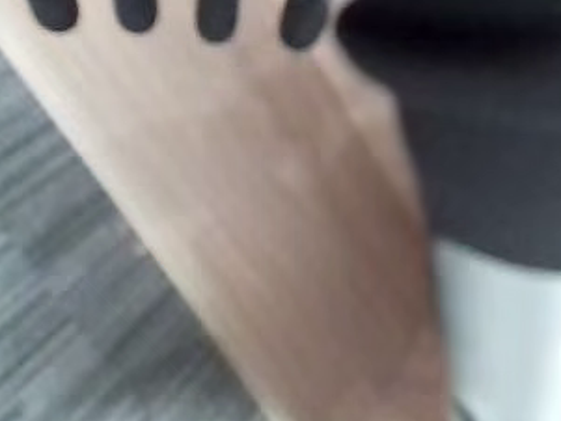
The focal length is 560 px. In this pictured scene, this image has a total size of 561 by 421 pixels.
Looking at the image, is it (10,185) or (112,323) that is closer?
(10,185)

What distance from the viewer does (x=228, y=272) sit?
0.650m

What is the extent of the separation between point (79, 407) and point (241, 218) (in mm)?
264

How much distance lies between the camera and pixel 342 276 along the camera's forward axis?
0.757 meters

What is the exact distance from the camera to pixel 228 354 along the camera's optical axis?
702mm

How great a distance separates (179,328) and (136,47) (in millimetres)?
333

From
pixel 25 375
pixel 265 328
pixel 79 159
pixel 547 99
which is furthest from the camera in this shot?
pixel 265 328

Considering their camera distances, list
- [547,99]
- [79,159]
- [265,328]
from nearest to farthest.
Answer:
[547,99] → [79,159] → [265,328]

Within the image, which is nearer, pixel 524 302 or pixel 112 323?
pixel 524 302

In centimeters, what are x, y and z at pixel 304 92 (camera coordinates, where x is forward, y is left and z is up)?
(74.9, -3.2, 16.1)

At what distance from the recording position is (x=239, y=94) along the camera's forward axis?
26.84 inches

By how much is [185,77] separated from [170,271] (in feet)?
0.744

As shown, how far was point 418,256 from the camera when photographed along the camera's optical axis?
2.812 ft

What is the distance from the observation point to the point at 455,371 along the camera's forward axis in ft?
0.249

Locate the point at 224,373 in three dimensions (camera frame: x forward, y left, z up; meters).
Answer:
(0.715, 0.071, -0.196)

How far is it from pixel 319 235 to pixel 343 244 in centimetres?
4.3

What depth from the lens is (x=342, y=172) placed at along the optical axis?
0.776 meters

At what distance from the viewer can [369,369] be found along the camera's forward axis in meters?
0.770

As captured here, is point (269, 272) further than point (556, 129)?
Yes

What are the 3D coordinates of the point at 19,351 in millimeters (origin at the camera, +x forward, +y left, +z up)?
(561, 262, -140)

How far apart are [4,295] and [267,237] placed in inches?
11.73

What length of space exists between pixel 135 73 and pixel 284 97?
0.210m

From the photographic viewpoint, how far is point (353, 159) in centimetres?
79.2
